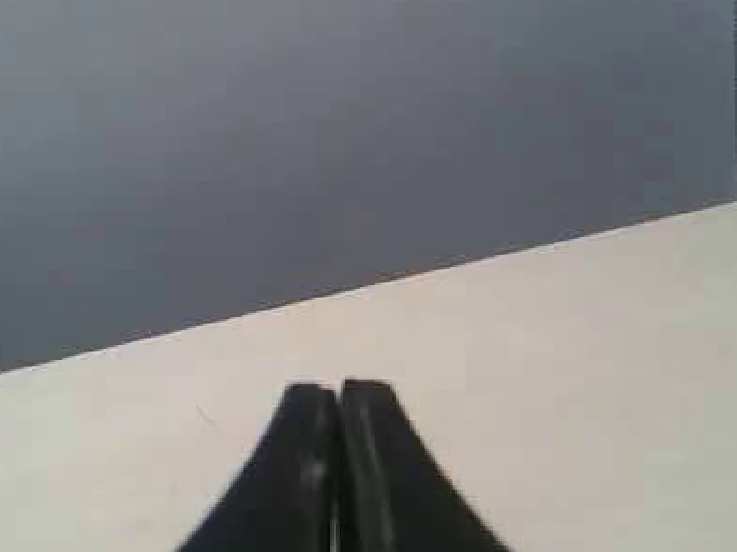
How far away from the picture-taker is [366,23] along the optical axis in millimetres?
853

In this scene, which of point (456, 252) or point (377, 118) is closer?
point (377, 118)

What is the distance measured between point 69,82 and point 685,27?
598mm

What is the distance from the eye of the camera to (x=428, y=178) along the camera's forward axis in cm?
92.6

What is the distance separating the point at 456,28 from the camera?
0.870 m

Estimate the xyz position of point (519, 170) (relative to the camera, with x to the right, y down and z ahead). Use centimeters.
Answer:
(15.5, -10.8, 94.1)

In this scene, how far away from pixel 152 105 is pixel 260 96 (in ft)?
0.334

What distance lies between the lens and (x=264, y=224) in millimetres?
916

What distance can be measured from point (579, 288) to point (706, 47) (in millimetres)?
422

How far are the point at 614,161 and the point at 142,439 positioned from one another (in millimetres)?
586

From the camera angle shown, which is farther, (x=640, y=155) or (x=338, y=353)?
(x=640, y=155)

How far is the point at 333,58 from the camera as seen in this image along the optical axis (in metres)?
0.861

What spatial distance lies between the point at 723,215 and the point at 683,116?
298mm

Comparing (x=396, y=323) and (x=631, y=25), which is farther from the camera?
(x=631, y=25)

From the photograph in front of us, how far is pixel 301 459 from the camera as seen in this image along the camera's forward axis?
3.74 inches

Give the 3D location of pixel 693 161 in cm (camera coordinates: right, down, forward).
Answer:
(33.9, -12.1, 96.8)

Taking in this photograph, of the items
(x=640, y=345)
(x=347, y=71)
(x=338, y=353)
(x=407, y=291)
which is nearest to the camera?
(x=640, y=345)

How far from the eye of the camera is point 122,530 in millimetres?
506

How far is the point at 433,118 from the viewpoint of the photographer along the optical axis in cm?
90.2

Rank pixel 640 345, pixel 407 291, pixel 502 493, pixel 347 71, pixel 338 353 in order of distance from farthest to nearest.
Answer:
pixel 347 71 → pixel 407 291 → pixel 338 353 → pixel 640 345 → pixel 502 493

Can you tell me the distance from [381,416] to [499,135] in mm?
840

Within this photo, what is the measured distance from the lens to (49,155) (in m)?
0.855

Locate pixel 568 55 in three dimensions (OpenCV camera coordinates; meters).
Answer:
(0.197, -0.218, 0.900)
